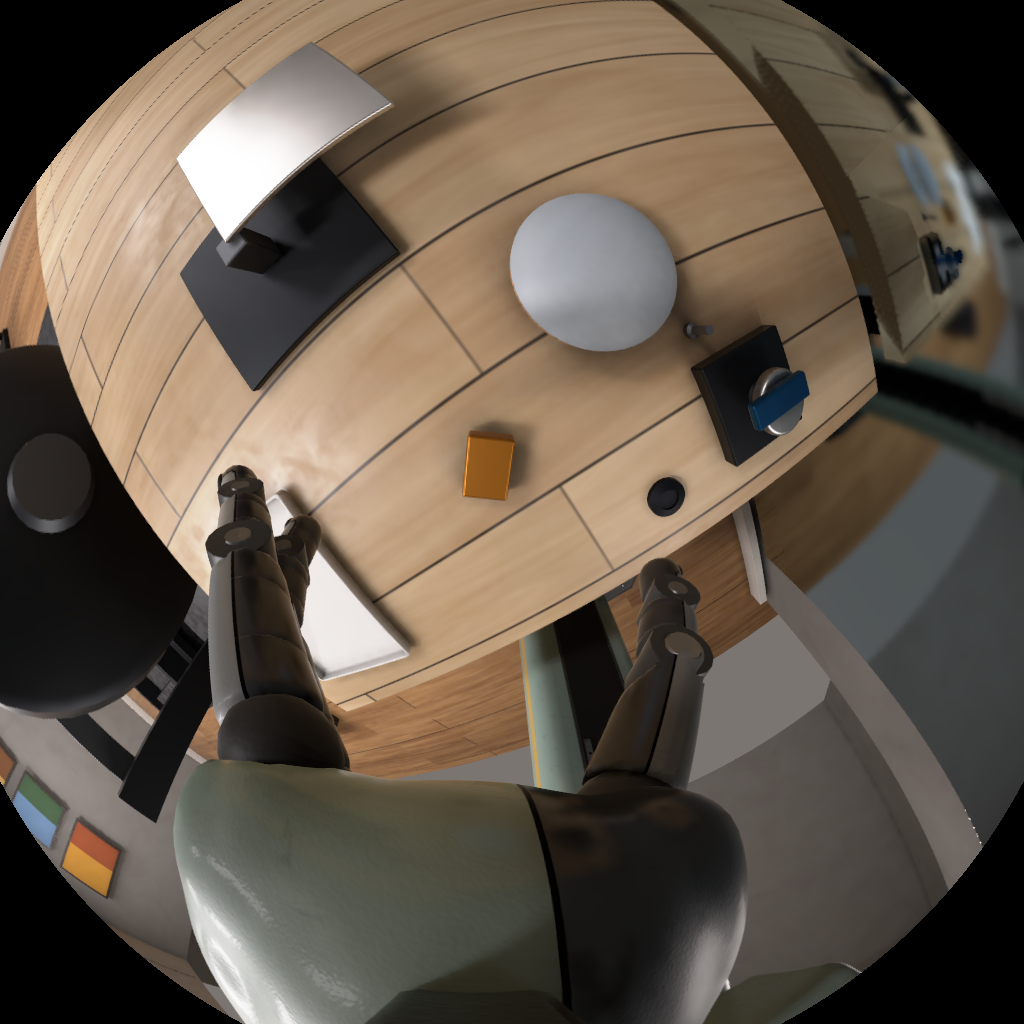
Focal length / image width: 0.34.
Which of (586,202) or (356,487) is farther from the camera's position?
(356,487)

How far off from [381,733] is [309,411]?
212.8cm

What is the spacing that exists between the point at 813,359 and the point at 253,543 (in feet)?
1.329

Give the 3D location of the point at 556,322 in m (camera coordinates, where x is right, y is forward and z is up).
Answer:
(0.026, 0.185, 0.112)

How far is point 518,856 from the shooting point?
2.0 cm

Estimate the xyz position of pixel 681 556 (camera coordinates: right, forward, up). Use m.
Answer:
(0.654, 1.230, -0.172)

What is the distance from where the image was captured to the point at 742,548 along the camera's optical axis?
4.022ft

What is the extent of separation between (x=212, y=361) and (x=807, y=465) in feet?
2.974

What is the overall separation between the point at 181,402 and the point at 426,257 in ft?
0.830

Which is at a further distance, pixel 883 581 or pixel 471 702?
pixel 471 702

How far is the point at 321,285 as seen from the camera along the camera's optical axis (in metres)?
0.177

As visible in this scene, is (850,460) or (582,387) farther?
(850,460)

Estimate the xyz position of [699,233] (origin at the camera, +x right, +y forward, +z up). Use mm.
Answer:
(142, 177, 211)

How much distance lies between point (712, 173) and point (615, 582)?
37.8cm

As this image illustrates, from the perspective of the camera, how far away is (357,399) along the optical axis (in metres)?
0.224

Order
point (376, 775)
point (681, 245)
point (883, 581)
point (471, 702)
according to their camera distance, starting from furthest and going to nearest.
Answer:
point (376, 775)
point (471, 702)
point (883, 581)
point (681, 245)

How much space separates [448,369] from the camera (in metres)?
0.221

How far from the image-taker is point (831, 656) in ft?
2.722

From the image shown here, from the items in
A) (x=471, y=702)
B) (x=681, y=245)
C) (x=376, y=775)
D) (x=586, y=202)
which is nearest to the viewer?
(x=586, y=202)

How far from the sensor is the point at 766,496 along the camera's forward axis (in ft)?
2.524

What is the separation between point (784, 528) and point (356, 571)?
0.987m

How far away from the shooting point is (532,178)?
161 mm

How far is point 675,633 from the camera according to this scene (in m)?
0.090
